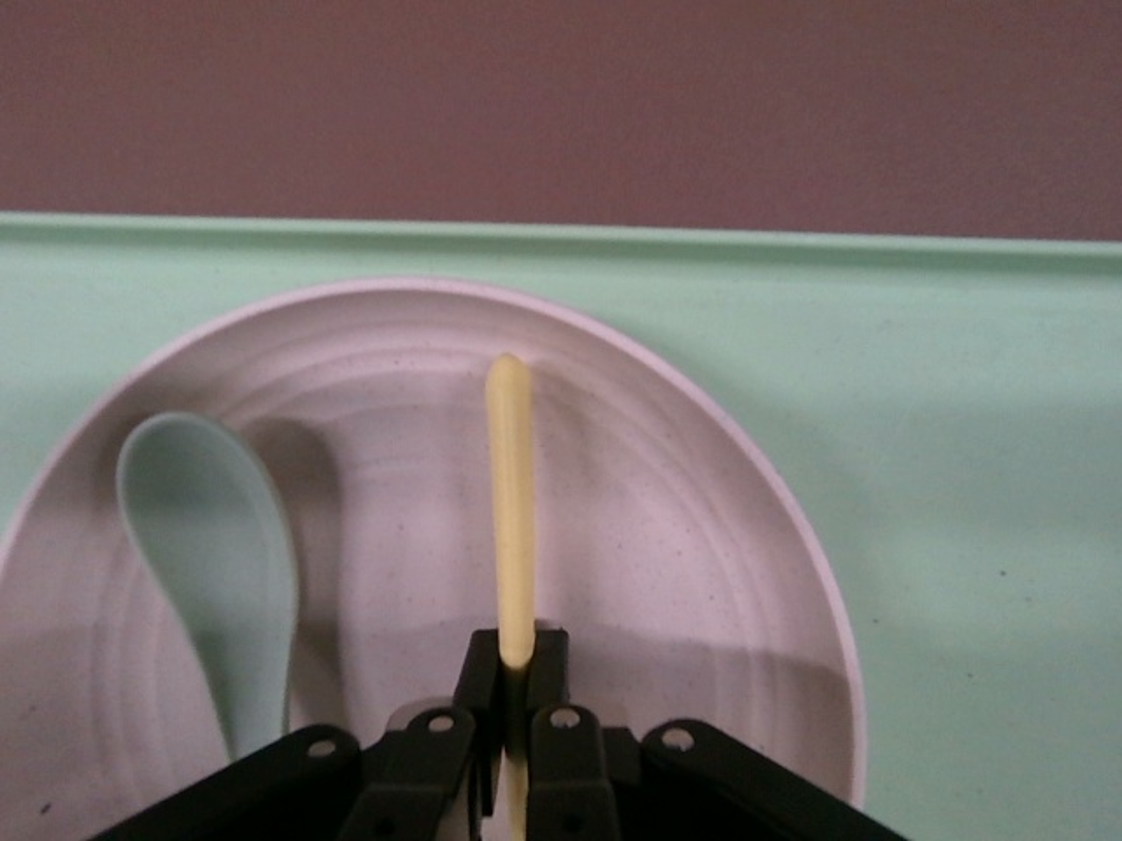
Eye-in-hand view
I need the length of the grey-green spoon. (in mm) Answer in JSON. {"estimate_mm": 71}
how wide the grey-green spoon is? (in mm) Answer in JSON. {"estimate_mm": 32}
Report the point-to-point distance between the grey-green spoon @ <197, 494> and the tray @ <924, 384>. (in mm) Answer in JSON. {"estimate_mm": 173}
